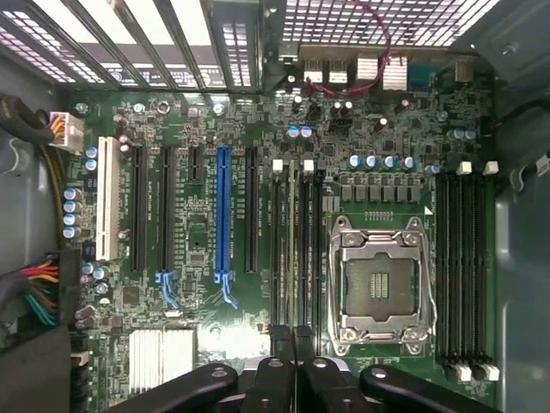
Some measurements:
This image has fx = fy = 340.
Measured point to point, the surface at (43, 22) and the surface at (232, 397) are 190 millimeters apart.
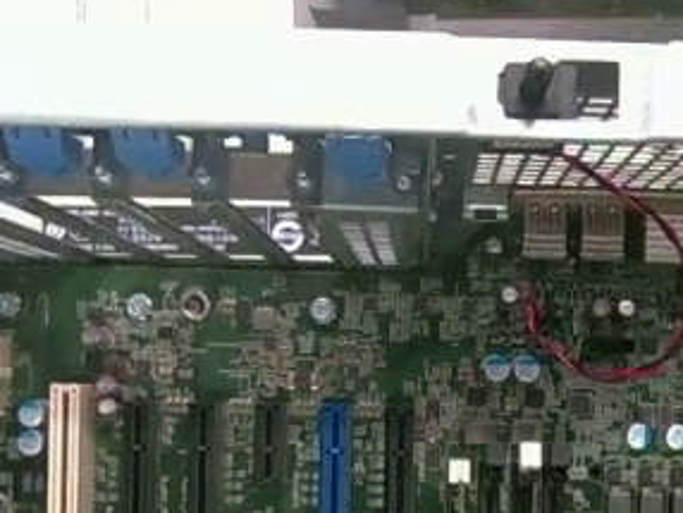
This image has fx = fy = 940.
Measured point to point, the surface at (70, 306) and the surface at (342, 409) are 94 millimeters apart.
